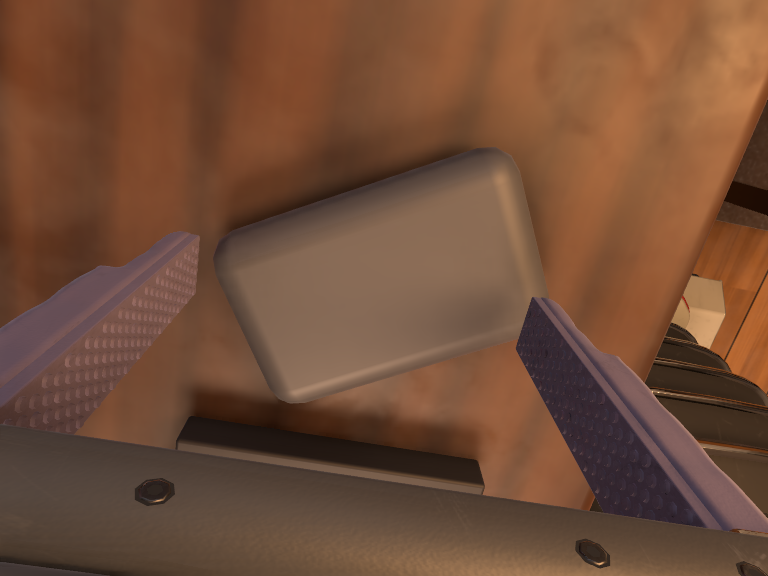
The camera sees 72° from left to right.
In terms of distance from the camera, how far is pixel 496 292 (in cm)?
22.9

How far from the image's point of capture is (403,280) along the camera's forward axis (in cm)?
22.6

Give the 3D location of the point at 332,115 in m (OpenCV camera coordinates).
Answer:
(-0.022, -0.075, 0.230)

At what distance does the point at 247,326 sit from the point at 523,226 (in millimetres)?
127

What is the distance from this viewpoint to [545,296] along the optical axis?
0.237 meters

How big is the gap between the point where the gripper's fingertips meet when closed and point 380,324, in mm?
29

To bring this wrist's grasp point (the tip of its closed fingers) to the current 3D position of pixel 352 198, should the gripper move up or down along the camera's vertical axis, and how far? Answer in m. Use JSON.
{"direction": "up", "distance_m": 0.040}

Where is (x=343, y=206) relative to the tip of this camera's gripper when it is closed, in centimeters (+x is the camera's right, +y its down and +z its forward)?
(-0.9, -3.6, 1.2)

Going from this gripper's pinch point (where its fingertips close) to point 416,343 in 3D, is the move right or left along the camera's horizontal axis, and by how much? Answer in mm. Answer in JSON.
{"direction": "right", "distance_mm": 22}

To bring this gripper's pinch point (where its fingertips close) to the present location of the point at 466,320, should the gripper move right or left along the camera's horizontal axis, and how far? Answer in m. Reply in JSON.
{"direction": "right", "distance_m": 0.044}

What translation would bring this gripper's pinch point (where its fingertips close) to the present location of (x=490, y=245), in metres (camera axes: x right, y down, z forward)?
(0.052, -0.020, 0.013)

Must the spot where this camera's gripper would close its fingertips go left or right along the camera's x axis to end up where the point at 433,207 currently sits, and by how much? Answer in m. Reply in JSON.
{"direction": "right", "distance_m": 0.028}

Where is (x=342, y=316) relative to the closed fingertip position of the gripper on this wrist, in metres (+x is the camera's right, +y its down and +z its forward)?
(-0.011, 0.010, 0.024)

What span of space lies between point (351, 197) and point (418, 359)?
3.10 inches

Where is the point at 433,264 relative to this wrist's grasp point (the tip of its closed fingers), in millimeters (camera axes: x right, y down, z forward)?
(28, -12, 16)

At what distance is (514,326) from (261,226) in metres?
0.119

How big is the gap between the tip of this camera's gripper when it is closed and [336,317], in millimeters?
29

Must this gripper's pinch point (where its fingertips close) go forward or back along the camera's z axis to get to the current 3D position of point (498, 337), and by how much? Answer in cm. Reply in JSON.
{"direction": "forward", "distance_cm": 3.1}

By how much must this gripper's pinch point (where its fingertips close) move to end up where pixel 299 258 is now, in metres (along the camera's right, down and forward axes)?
(-0.028, -0.015, 0.014)

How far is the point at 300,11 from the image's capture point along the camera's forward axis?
21.6 centimetres
